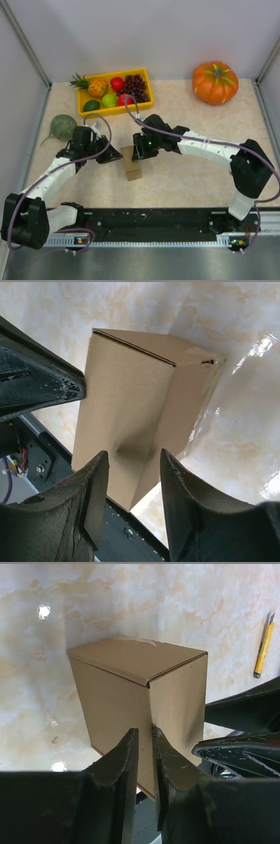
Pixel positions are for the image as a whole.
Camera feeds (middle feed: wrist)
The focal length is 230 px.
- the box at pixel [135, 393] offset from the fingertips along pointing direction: 1.8 cm
